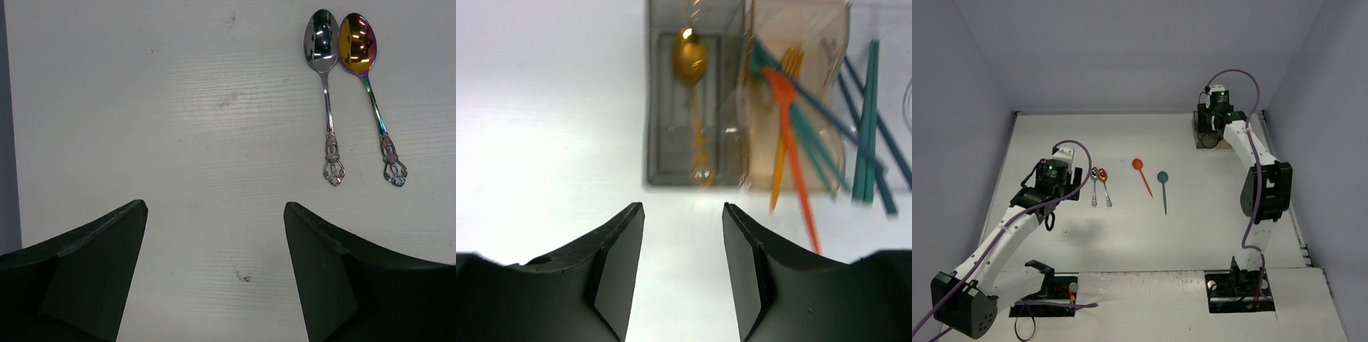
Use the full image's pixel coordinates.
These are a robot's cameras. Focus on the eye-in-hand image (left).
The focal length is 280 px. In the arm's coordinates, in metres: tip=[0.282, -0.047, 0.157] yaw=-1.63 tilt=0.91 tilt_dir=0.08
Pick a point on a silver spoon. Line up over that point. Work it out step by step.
Silver spoon: pixel (326, 85)
Where the gripper would land: (243, 193)
Error right in the picture ≈ 0.081 m
Error up in the picture ≈ 0.106 m
Picture right, in the arm's axes = (cos(yaw), sin(yaw)) = (cos(-1.63), sin(-1.63)) = (-0.059, -0.998)
Picture up, in the arm's axes = (-sin(yaw), cos(yaw)) = (0.998, -0.059)
Move = error right × picture right + error up × picture up = 0.081 × (-0.059, -0.998) + 0.106 × (0.998, -0.059) = (0.101, -0.087) m
Goal = tip + move = (0.282, -0.047) + (0.101, -0.087) = (0.383, -0.134) m
Distance to move = √(0.101² + (-0.087)²) = 0.133 m
Lined up before the move (within 0.02 m)? 0.133 ≥ 0.02, so no
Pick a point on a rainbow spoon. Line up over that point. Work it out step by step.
Rainbow spoon: pixel (369, 88)
Where the gripper would land: (243, 193)
Error right in the picture ≈ 0.119 m
Error up in the picture ≈ 0.100 m
Picture right, in the arm's axes = (cos(yaw), sin(yaw)) = (cos(-1.63), sin(-1.63)) = (-0.059, -0.998)
Picture up, in the arm's axes = (-sin(yaw), cos(yaw)) = (0.998, -0.059)
Move = error right × picture right + error up × picture up = 0.119 × (-0.059, -0.998) + 0.100 × (0.998, -0.059) = (0.093, -0.125) m
Goal = tip + move = (0.282, -0.047) + (0.093, -0.125) = (0.375, -0.172) m
Distance to move = √(0.093² + (-0.125)²) = 0.156 m
Lined up before the move (within 0.02 m)? 0.156 ≥ 0.02, so no
